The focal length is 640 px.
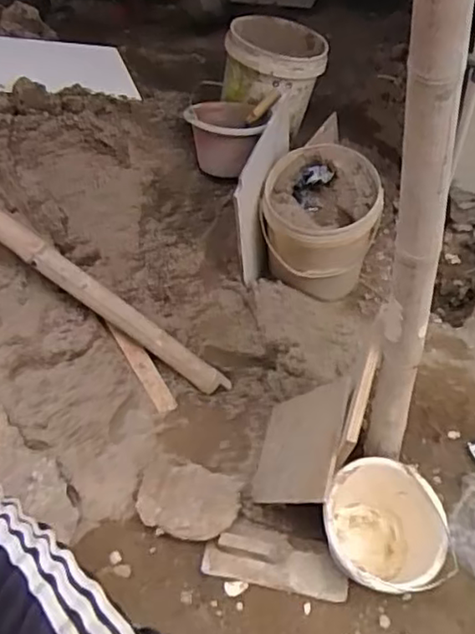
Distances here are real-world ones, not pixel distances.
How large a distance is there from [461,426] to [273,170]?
0.86 meters

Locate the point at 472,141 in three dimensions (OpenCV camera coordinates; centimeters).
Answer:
(74.9, -56.0, 196.7)

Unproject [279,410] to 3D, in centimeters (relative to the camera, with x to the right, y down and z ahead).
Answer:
(10.4, 22.1, 161.2)

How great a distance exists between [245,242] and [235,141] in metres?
0.30

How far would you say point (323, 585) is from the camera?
148.9 cm

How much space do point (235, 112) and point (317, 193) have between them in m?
0.41

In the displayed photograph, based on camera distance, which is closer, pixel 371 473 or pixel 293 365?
pixel 371 473

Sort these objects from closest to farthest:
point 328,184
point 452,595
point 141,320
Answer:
point 452,595 → point 141,320 → point 328,184

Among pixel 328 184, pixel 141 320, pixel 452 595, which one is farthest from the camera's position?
pixel 328 184

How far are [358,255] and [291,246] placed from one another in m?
0.19

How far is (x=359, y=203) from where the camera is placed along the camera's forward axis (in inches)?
70.64

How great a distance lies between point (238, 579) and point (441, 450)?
22.75 inches

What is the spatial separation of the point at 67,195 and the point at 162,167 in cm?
29.3

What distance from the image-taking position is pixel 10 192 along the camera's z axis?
1.63 meters

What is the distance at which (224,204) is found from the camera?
1.88 metres

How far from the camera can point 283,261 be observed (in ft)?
6.08

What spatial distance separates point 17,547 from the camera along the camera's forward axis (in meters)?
0.40

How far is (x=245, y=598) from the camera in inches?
59.24

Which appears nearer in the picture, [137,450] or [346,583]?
[346,583]

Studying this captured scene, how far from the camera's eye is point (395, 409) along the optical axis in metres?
1.32

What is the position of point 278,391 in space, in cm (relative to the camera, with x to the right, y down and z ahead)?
(10.9, 18.8, 172.7)

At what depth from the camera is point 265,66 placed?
189.4 centimetres

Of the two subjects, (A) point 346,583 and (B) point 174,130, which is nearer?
(A) point 346,583
